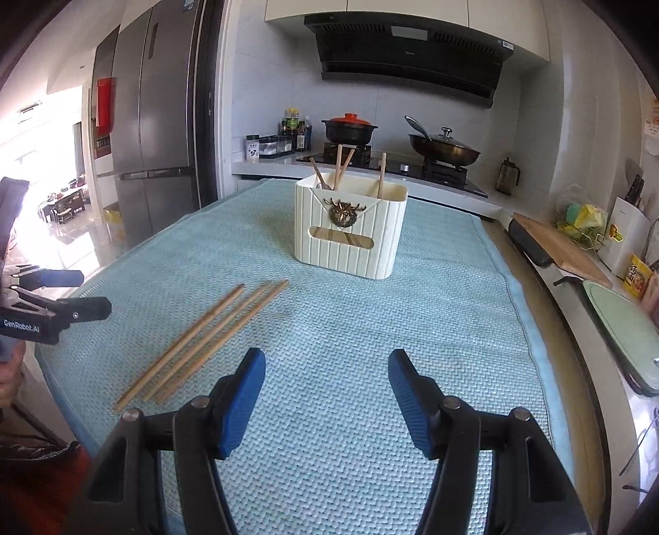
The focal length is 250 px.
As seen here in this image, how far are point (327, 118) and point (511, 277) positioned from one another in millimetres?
1244

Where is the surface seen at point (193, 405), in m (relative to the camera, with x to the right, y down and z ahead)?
(-0.045, 0.041, 0.071)

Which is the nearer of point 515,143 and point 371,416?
point 371,416

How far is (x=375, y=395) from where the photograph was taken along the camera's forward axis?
0.724 ft

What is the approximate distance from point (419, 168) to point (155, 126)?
1.275 meters

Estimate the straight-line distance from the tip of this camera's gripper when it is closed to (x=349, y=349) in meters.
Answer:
0.145

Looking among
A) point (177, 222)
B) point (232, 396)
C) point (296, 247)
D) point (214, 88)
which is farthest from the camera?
point (214, 88)

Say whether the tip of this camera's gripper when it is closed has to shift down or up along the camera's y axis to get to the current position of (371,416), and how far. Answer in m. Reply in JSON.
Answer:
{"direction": "down", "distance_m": 0.082}

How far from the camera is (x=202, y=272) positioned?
0.369 metres

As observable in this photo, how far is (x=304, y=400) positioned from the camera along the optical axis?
213 millimetres

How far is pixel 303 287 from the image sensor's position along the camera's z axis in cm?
34.9

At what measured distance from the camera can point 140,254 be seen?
0.404 meters

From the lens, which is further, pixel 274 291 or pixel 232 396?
pixel 274 291

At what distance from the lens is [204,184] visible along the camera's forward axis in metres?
0.909

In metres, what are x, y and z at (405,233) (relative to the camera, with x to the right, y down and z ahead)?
(0.179, -0.115, 0.537)

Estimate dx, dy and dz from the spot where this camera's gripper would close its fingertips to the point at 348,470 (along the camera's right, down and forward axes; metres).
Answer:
(0.017, 0.110, 0.031)

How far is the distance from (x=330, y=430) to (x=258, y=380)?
0.122 m

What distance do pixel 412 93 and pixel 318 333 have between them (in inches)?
52.39

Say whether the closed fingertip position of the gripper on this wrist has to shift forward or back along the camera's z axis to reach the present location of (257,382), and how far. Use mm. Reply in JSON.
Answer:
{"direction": "back", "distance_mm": 25}

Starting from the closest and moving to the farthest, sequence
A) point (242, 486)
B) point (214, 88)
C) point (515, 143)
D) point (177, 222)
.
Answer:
1. point (242, 486)
2. point (177, 222)
3. point (214, 88)
4. point (515, 143)

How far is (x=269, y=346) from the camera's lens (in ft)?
0.842

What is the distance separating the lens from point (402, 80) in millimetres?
885

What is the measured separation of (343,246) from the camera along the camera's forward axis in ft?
1.191

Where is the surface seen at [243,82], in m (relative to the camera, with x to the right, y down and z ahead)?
(-0.335, -0.827, 0.748)

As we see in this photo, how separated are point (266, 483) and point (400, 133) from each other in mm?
1431

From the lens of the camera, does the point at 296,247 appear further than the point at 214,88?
No

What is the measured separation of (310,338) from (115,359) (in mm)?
240
